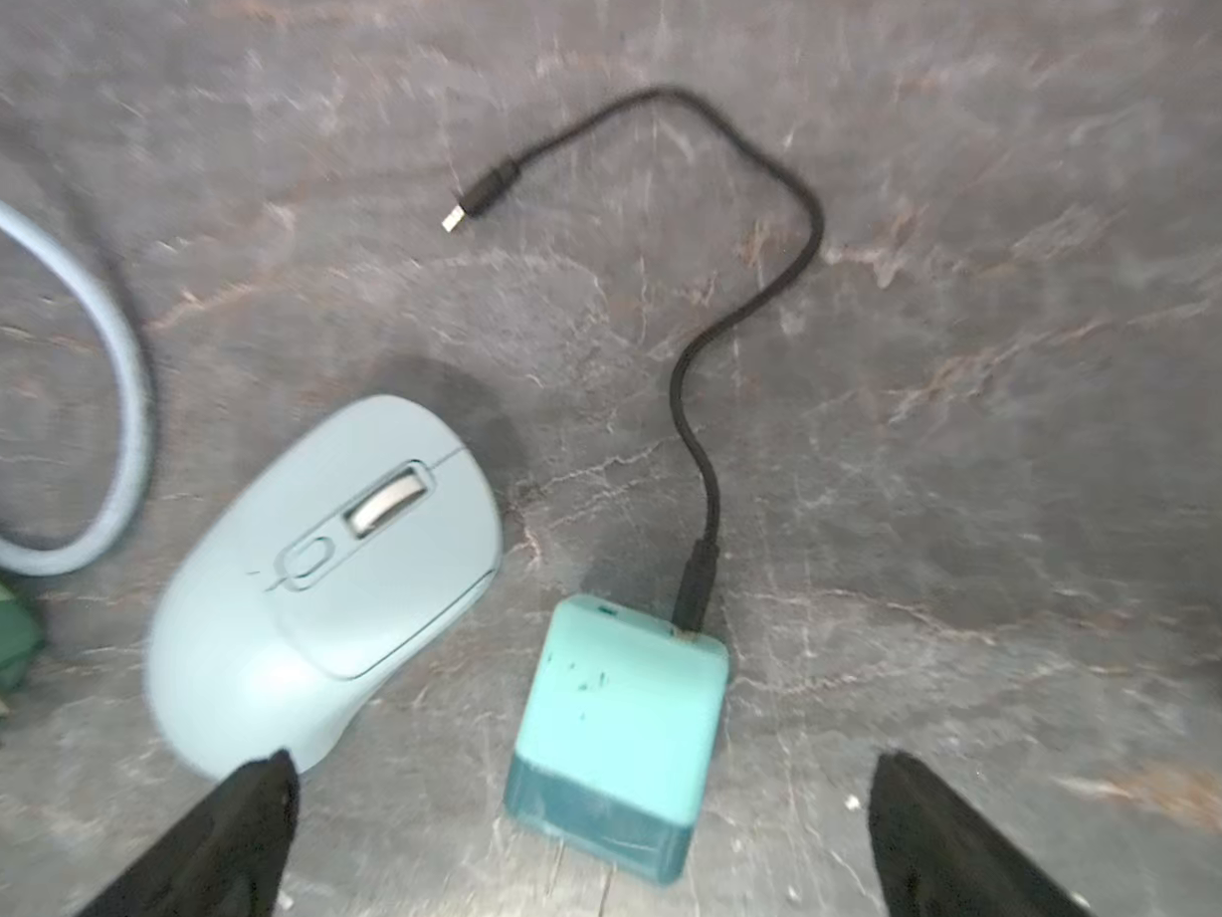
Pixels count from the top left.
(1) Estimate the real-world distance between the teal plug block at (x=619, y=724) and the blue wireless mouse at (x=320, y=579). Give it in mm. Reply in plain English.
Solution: I'd say 74 millimetres.
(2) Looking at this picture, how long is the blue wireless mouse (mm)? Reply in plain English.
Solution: Somewhere around 99 millimetres.
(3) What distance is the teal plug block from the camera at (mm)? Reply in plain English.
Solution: I'd say 143 millimetres.
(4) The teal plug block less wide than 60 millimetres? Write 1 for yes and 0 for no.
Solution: 1
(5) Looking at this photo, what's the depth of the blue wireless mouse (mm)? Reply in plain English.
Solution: 154 millimetres, roughly.
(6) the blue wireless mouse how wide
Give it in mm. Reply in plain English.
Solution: Just about 54 millimetres.
